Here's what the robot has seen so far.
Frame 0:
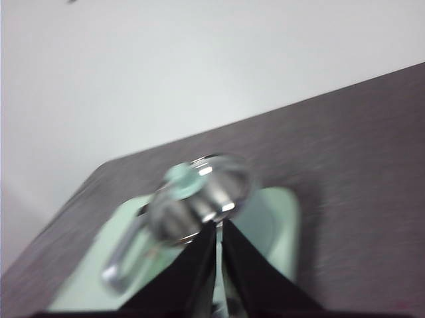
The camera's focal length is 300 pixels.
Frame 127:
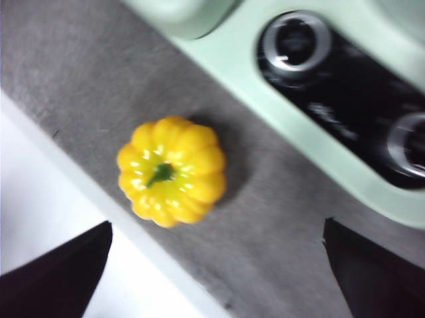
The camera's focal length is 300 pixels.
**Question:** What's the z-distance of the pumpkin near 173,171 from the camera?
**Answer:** About 20.9 cm from the camera.

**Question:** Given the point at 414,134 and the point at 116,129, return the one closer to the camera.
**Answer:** The point at 414,134, I think.

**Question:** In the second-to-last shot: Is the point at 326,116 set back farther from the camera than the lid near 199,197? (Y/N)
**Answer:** Y

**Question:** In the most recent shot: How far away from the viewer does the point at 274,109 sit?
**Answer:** Roughly 18.9 cm from the viewpoint.

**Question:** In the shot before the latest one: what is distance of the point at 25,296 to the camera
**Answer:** Its depth is about 66.1 cm.

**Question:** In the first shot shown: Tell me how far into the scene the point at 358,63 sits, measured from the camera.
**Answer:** The depth is 66.5 cm.

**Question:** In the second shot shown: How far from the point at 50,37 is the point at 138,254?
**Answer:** Close to 22.2 cm.

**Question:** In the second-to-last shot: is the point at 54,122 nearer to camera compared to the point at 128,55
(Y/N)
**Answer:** N

